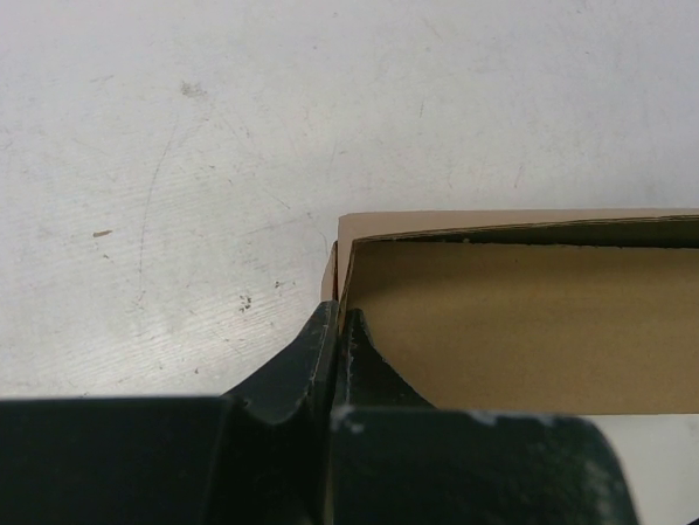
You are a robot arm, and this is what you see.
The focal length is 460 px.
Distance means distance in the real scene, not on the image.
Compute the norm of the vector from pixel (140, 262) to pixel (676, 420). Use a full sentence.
Going straight from pixel (140, 262) to pixel (676, 420) covers 42.8 cm.
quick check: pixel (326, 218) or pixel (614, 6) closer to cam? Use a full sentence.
Measured from the camera, the closer of pixel (326, 218) and pixel (614, 6) is pixel (326, 218).
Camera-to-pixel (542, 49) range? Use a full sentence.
Judging by eye, pixel (542, 49) is 42.5 cm from the camera.
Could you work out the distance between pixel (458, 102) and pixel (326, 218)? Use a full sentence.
The actual distance between pixel (458, 102) and pixel (326, 218) is close to 16.0 cm.
